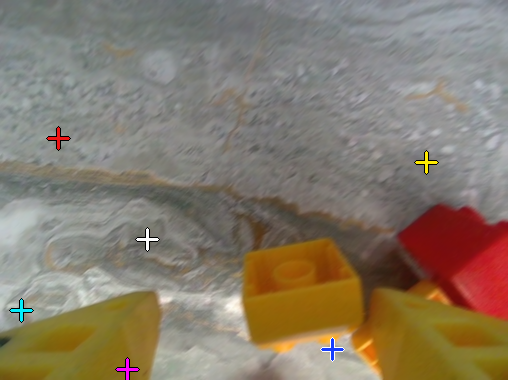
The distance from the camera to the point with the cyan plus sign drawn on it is 11.5 centimeters.
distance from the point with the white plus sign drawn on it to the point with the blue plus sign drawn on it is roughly 8.3 centimeters
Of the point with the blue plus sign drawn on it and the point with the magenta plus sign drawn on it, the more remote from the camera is the point with the blue plus sign drawn on it.
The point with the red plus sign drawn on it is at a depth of 10.2 centimeters.
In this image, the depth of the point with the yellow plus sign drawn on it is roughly 10.7 centimeters.
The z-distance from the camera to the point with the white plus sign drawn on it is 11.0 centimeters.
